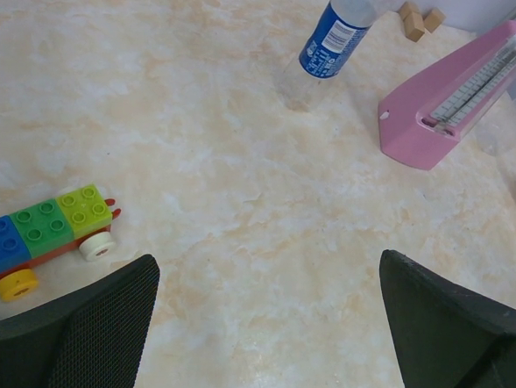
From the jaws, the label is off to the right as seen in the photo.
Increasing the gripper's distance from the bottle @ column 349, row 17 requires a lateral move to the left.
